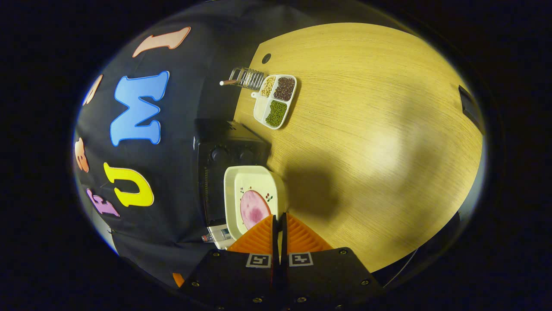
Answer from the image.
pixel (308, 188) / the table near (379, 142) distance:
17.5 centimeters
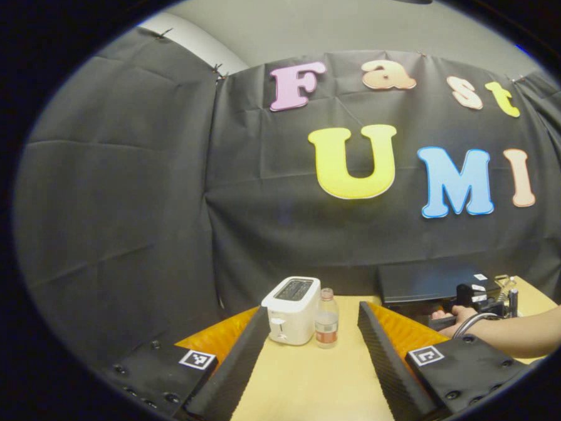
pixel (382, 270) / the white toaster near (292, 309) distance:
33.0 centimeters
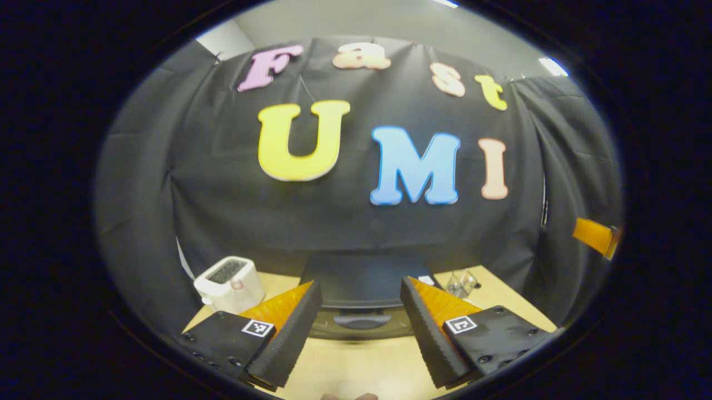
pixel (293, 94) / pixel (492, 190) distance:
104.2 centimeters
